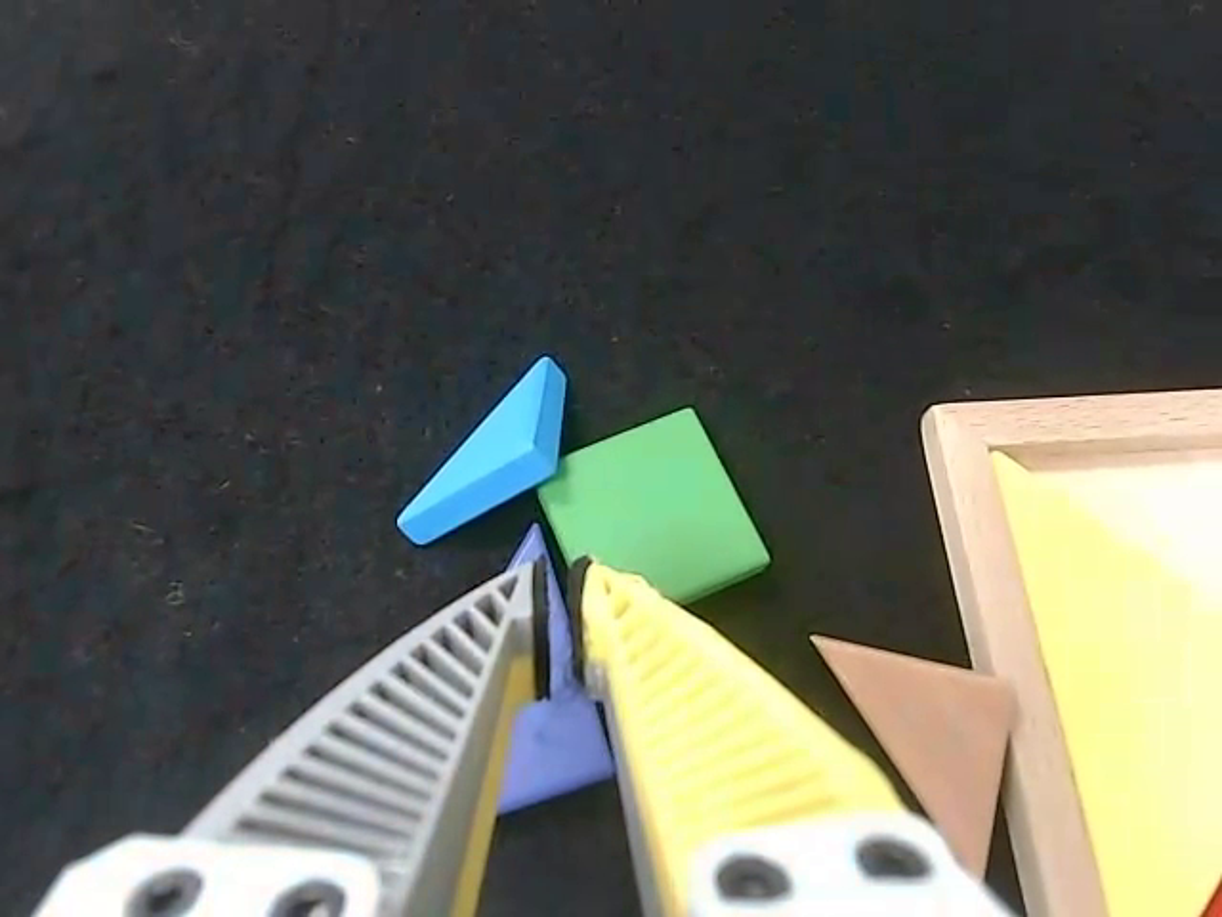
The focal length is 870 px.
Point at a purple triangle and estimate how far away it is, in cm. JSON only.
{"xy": [545, 747], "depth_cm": 14.9}
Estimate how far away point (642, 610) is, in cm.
12.0
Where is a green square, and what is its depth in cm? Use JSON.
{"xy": [655, 501], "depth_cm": 16.8}
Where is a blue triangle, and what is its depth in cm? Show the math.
Position in the image: (487, 461)
Opposite edges: (432, 542), (564, 396)
Size in pixels = √((564 - 432)² + (542 - 396)²) = 197 px
Actual size ≈ 3.9 cm
Distance = focal length · actual size / size in pixels = 870 · 3.9 / 197 = 17.2 cm
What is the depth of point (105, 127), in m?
0.218
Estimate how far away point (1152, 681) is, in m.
0.161
